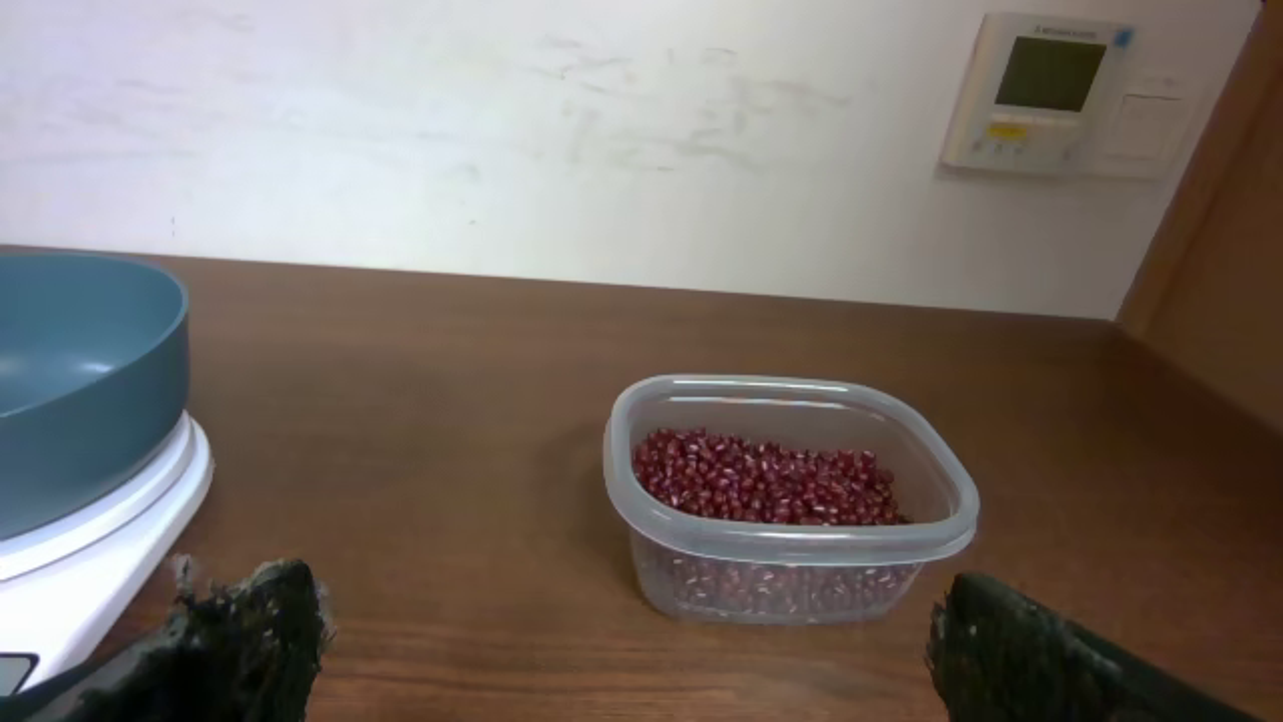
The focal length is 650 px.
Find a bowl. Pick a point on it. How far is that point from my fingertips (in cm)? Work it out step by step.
Where the fingertips would meet: at (634, 599), depth: about 9.5 cm
Bowl: at (746, 572), depth: about 26.5 cm
Ahead = object depth - fingertip depth = 26.5 - 9.5 = 17.0 cm
Right of the fingertips: about 4.5 cm
Down from the fingertips: about 5.2 cm
Total distance = sqrt(ahead^2 + right^2 + down^2) = sqrt(17.0^2 + 4.5^2 + 5.2^2) = 18.3 cm
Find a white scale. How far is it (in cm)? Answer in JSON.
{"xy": [77, 564], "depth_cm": 26.3}
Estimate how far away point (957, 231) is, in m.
0.627
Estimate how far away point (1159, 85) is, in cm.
56.8
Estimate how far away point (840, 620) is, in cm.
29.9
